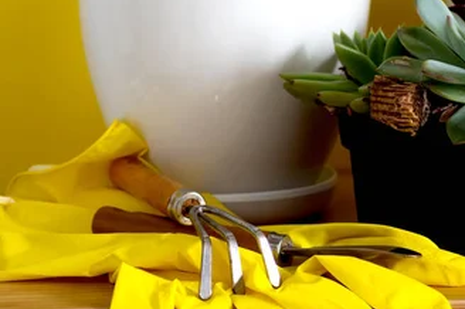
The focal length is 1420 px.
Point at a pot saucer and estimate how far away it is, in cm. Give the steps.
Location: (284, 201)
Edges: (230, 209), (332, 192)
Apparent span = sqrt((332 - 230)**2 + (209 - 192)**2) = 103 px
Real span ~ 6.4 cm
Distance from the camera = focal length * real span / apparent span = 1420 * 6.4 / 103 = 88.2 cm
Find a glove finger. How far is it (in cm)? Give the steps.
Location: (352, 234)
Edges: (270, 228), (435, 245)
Apparent span = sqrt((435 - 270)**2 + (245 - 228)**2) = 166 px
Real span ~ 9.1 cm
Distance from the camera = focal length * real span / apparent span = 1420 * 9.1 / 166 = 77.8 cm
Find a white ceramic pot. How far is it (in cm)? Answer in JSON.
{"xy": [224, 51], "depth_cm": 84.1}
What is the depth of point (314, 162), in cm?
88.8
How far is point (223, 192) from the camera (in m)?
0.873
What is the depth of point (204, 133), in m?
0.855
